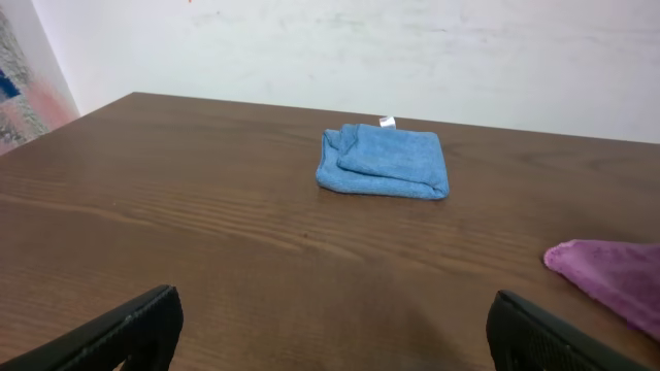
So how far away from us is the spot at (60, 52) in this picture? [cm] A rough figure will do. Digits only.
71

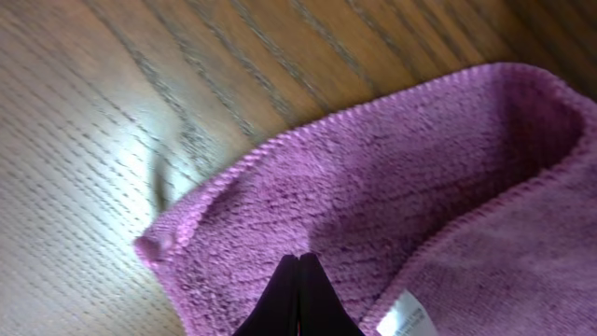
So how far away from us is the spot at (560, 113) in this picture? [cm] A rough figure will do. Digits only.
8

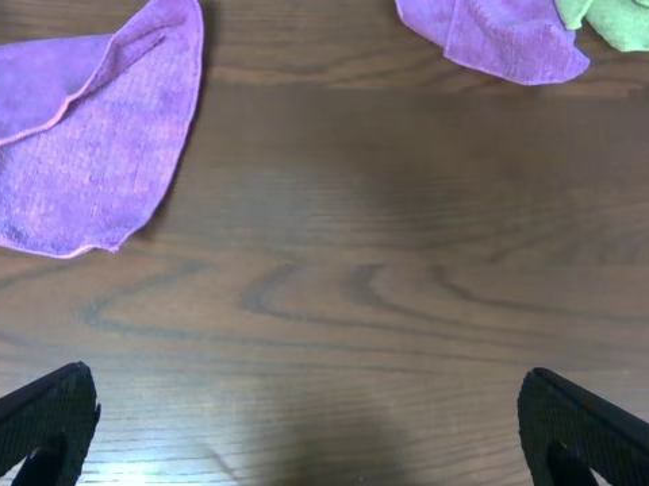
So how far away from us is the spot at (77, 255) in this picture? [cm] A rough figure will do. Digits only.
37

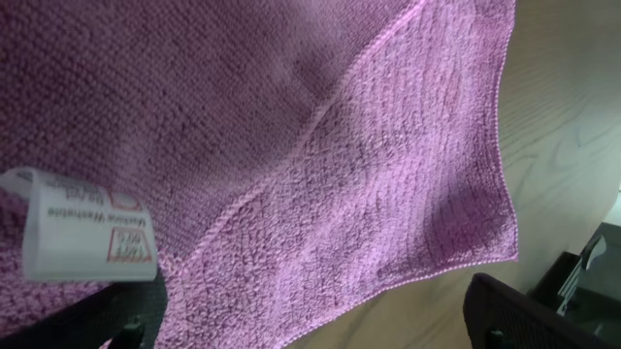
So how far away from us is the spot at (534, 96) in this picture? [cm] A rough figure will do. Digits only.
27

